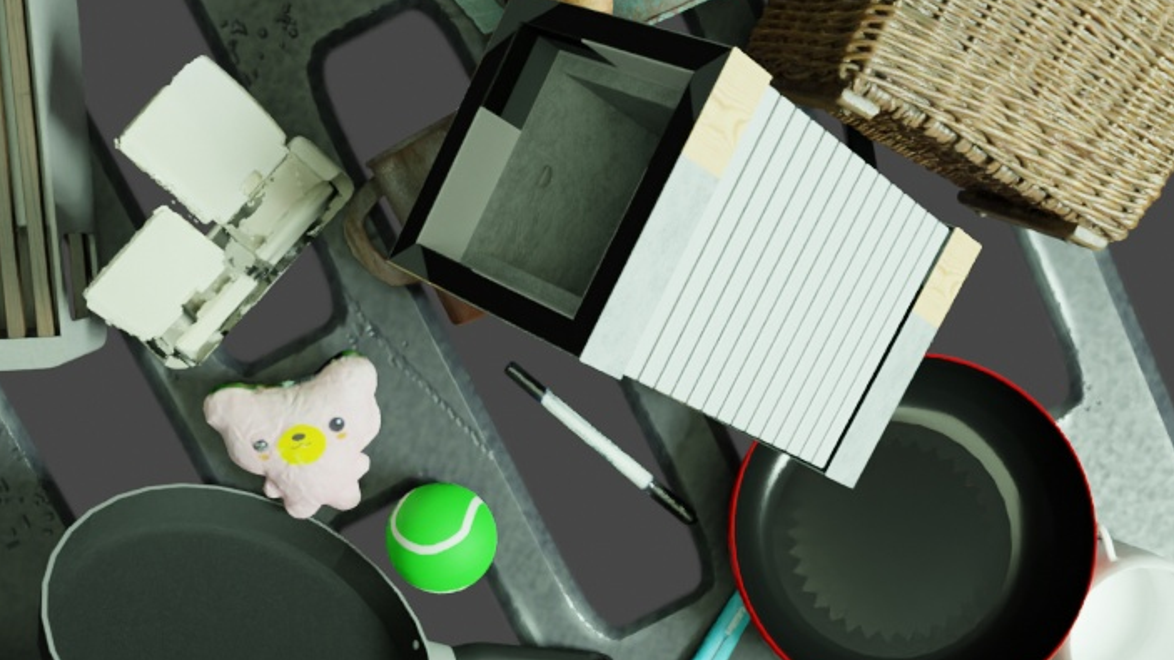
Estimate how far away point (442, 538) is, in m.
0.872
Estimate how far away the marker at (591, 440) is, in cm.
92.5
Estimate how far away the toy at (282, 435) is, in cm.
89.7
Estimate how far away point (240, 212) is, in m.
0.782
